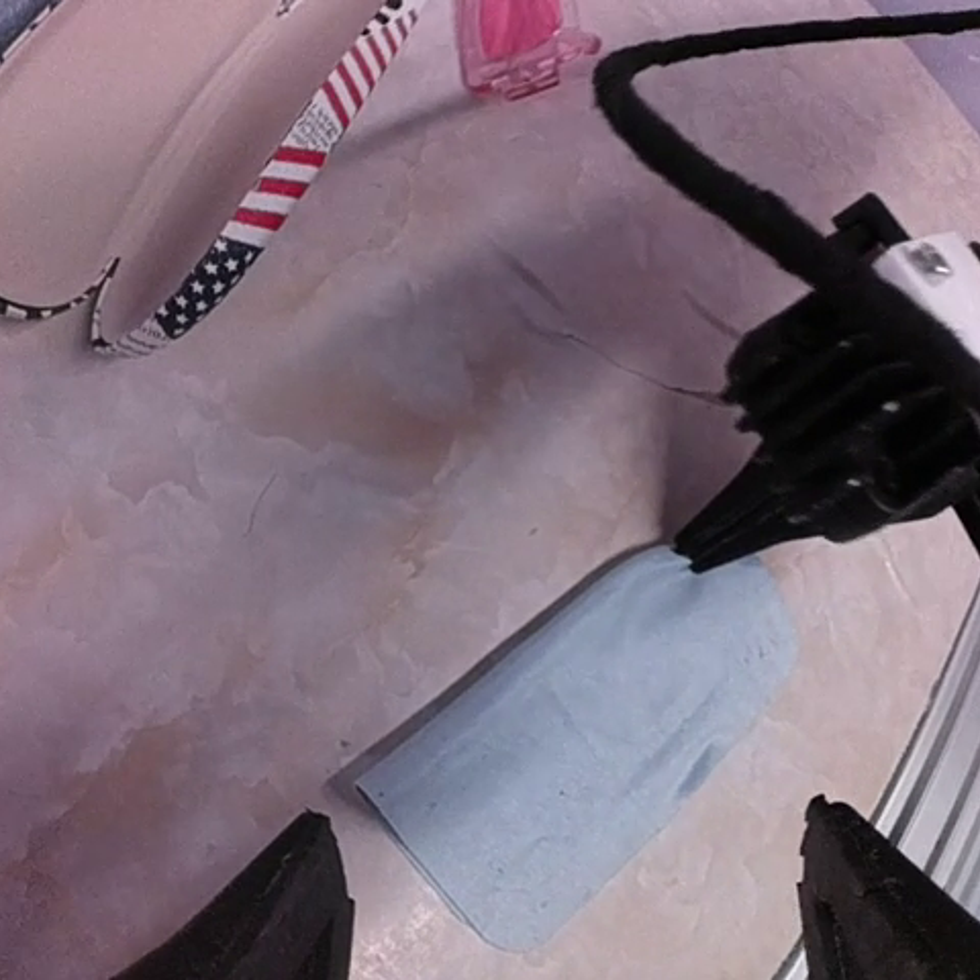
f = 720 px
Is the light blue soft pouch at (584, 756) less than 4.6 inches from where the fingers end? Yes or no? Yes.
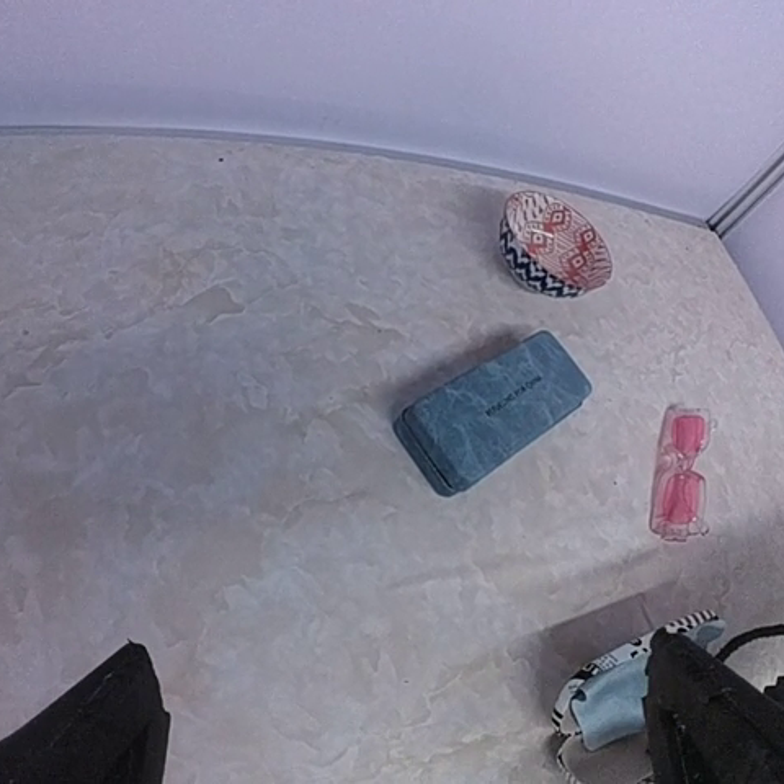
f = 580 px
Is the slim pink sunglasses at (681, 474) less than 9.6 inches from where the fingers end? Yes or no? No.
